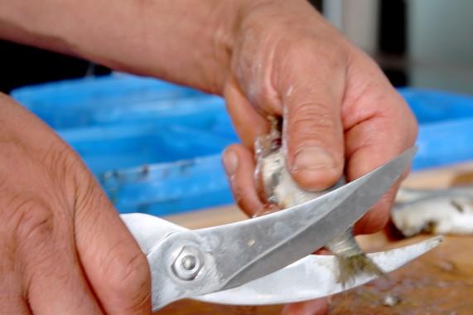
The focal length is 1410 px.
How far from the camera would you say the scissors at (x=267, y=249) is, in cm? That's 49.9 cm.
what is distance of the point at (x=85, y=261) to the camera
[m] It's about 0.472 m away.
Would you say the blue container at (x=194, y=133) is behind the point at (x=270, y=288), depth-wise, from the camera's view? Yes
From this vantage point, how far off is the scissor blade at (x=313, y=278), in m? About 0.524 m from the camera.
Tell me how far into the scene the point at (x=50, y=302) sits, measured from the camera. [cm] Around 46.2 cm.
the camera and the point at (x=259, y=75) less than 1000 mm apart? Yes
